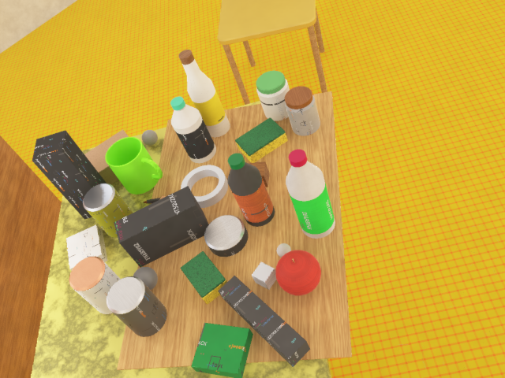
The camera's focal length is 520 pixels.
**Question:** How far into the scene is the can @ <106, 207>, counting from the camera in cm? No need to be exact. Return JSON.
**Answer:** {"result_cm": 109}

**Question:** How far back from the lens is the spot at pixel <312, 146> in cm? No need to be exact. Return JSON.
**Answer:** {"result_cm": 118}

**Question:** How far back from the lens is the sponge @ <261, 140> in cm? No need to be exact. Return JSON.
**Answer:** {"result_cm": 119}

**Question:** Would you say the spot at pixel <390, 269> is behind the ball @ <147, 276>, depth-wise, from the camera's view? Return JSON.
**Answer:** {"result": true}

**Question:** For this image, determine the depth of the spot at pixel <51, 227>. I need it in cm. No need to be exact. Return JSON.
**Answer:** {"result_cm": 147}

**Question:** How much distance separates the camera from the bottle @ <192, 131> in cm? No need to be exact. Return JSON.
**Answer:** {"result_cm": 117}

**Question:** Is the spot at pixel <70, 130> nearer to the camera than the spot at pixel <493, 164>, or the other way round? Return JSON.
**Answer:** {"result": "spot at pixel <493, 164>"}

